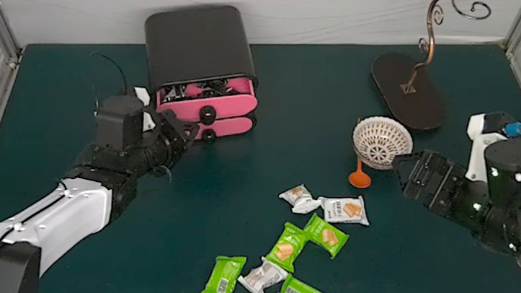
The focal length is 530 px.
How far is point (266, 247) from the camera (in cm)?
91.6
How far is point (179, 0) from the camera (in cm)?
118.4
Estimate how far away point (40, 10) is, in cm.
118.3
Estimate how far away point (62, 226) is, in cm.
55.1
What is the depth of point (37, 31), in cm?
123.7
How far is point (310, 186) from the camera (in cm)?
98.9
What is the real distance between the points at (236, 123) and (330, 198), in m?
0.23
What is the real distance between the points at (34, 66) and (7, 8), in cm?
14.0
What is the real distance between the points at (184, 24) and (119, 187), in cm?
47.9
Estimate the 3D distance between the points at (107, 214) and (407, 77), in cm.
72.5
